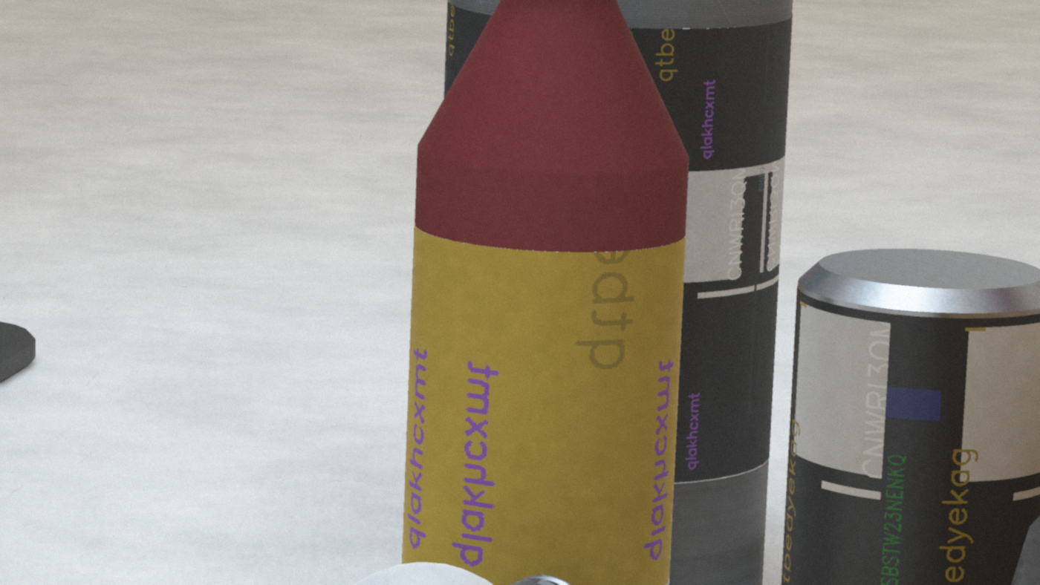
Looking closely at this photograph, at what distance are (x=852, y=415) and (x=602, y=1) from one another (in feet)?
0.632

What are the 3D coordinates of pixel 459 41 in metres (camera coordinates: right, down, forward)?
(-0.015, -0.063, 1.081)

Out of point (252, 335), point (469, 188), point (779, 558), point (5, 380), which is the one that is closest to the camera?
point (469, 188)

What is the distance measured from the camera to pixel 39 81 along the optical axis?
2.045 meters

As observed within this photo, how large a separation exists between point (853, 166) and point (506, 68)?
899 mm

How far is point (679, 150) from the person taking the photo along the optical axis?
39.72 inches

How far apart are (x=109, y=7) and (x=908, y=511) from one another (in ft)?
5.088

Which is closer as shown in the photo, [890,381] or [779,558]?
[890,381]

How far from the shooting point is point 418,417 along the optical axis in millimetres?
1016

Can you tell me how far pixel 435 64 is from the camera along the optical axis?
2.166m

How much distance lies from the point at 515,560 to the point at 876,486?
7.10 inches

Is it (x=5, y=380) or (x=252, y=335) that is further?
(x=252, y=335)

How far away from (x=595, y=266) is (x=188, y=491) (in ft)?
0.868

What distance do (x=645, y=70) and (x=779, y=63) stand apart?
0.081 metres

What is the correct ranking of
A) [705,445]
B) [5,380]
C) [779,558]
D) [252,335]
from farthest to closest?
[252,335], [5,380], [779,558], [705,445]

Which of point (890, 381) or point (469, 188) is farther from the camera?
point (469, 188)

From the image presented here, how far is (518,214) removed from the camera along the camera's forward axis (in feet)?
3.245

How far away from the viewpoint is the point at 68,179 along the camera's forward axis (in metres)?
1.762

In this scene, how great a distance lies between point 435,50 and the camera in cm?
221.8

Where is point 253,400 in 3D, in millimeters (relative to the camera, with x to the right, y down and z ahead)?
(-84, 34, 1349)

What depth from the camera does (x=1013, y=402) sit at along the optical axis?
33.02 inches

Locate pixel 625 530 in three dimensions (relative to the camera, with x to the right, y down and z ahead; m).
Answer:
(0.025, 0.056, 1.009)

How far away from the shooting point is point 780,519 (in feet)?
3.999
